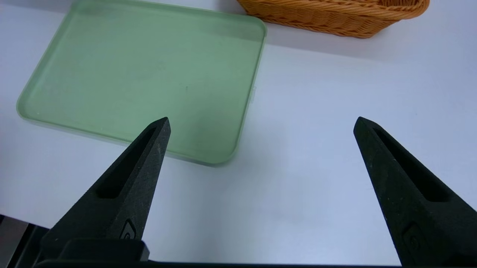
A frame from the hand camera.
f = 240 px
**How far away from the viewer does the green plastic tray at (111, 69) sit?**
I'd estimate 42.1cm.

